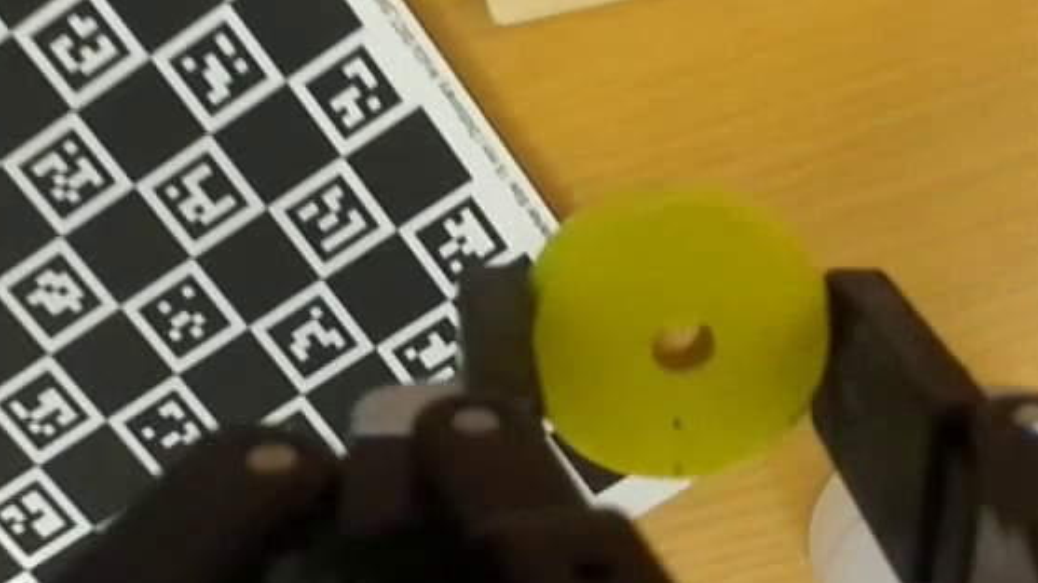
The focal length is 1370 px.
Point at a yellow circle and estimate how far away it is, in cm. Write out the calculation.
Pixel: (677, 280)
Edges: (676, 192), (683, 475)
Apparent size = √((683 − 676)² + (475 − 192)²) = 283 px
True size ≈ 3.3 cm
Depth = focal length × true size ÷ apparent size = 1370 × 3.3 ÷ 283 = 16.0 cm
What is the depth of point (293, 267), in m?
0.296
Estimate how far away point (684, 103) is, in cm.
29.1
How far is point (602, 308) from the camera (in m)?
0.154
